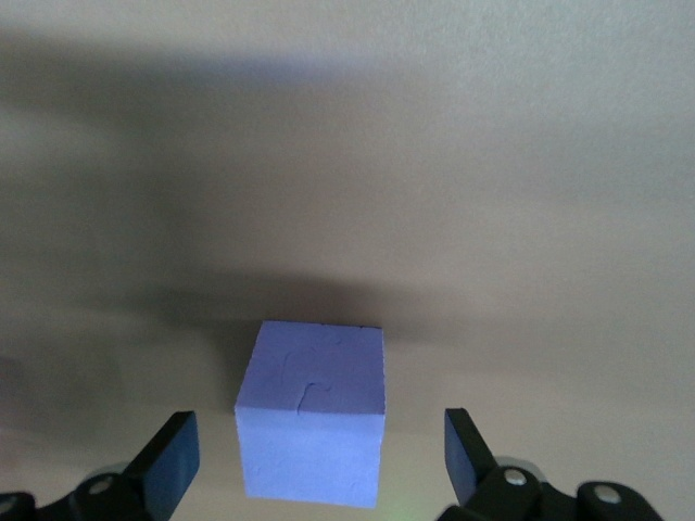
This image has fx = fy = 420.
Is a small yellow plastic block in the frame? No.
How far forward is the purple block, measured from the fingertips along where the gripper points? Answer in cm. 0.5 cm.
